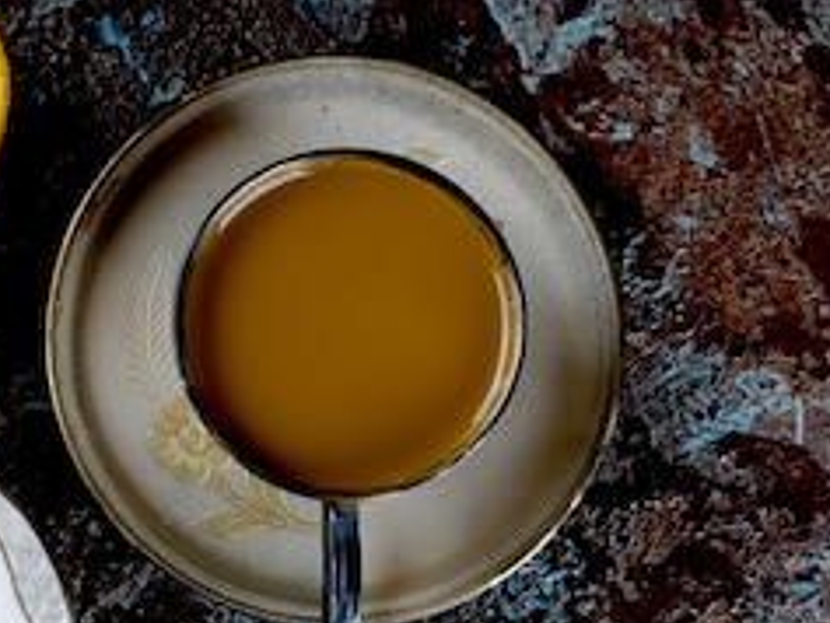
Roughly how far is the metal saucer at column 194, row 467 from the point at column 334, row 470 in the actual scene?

4.0 centimetres

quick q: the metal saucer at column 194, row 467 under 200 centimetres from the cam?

Yes

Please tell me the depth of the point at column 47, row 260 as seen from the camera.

74.7 centimetres

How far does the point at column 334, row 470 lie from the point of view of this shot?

70.5 centimetres

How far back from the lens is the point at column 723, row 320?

74.9 centimetres

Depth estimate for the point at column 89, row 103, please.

74.8 centimetres

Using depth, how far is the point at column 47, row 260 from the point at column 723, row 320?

15.2 centimetres

